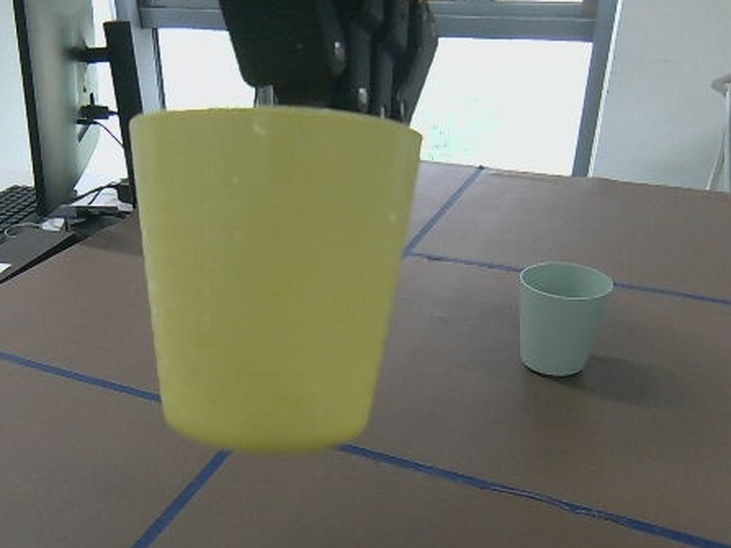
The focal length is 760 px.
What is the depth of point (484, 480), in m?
0.56
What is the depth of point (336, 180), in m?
0.16
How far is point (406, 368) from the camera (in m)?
0.70
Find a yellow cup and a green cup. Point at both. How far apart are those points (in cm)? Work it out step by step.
Yellow cup: pixel (273, 210), depth ≈ 15.9 cm
Green cup: pixel (565, 296), depth ≈ 69.4 cm
Offset across the image ≈ 25.4 cm
Depth offset = 69.4 - 15.9 = 53.5 cm
Total distance = sqrt(offset across the image^2 + depth offset^2) = sqrt(25.4^2 + 53.5^2) = 59.2 cm
